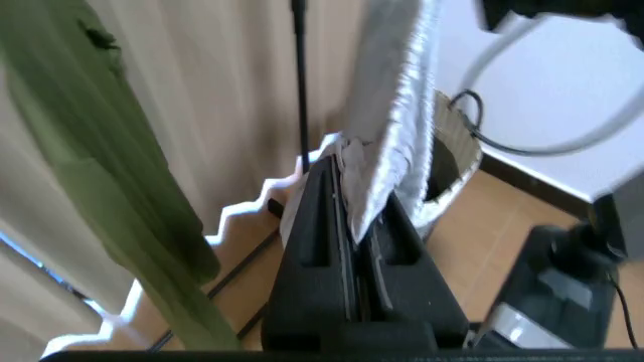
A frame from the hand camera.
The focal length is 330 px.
Depth check: is the spot at pixel (211, 188) in front of the spot at pixel (17, 174) from the camera's point of view? Reply YES or NO.

NO

Depth check: is the spot at pixel (34, 229) in front of the spot at pixel (75, 311) from the camera's point of view? Reply YES or NO.

YES

Depth check: is the spot at pixel (69, 232) in front of the spot at pixel (457, 280) from the camera's point of view? Reply YES or NO.

YES

Along the viewing direction, how far away is the spot at pixel (210, 125) in inches? Digits only.

32.8

